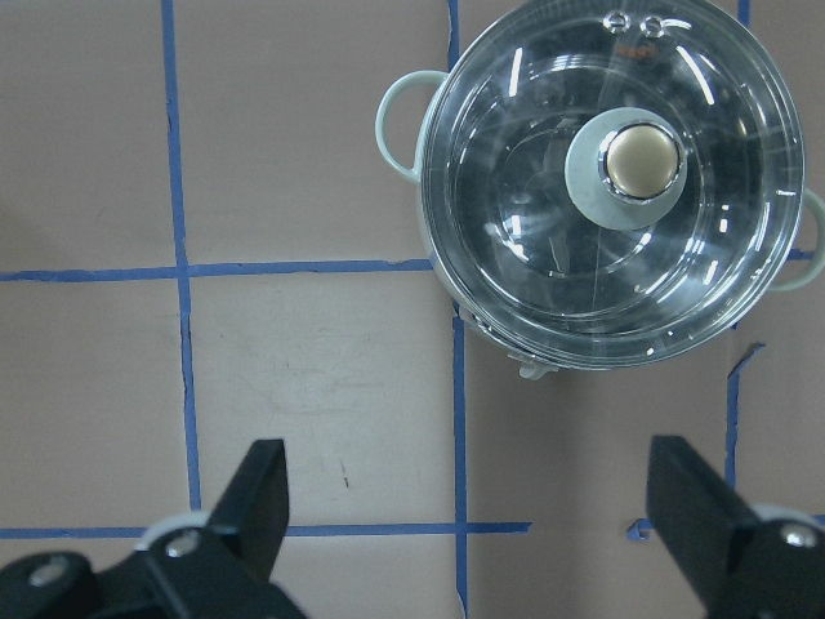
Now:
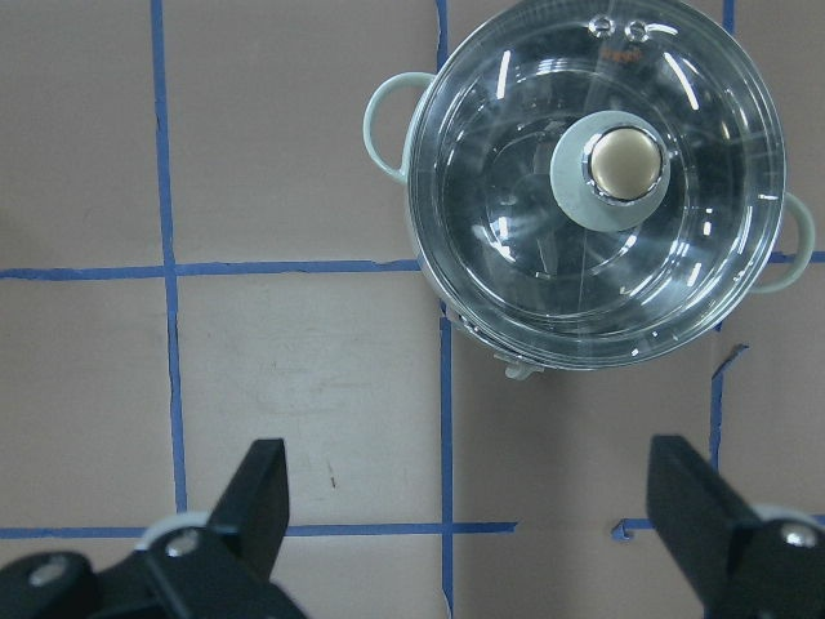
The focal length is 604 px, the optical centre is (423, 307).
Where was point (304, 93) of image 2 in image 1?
[315, 93]
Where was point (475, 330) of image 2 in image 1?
[488, 330]
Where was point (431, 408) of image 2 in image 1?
[444, 408]
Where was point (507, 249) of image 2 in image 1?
[520, 248]
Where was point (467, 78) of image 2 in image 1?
[480, 75]
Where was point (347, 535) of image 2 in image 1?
[360, 536]
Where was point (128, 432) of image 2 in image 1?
[142, 433]
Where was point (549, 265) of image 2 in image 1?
[562, 263]
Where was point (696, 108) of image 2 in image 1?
[712, 104]
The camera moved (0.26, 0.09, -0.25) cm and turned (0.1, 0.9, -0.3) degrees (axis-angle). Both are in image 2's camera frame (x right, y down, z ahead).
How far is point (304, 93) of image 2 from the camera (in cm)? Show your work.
Same point in image 1: (315, 93)
Lens distortion: small
Without the rotation = (315, 93) rotated by (-0.1, -0.9, 0.3) degrees = (306, 93)
Disparity in x = 306 - 304 = 2 px, too small to triangulate
Depth ≈ 50.9 cm
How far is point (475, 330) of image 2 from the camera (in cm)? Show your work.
Same point in image 1: (488, 330)
Lens distortion: small
Without the rotation = (488, 330) rotated by (-0.1, -0.9, 0.3) degrees = (478, 331)
Disparity in x = 478 - 475 = 3 px, too small to triangulate
Depth ≈ 40.3 cm
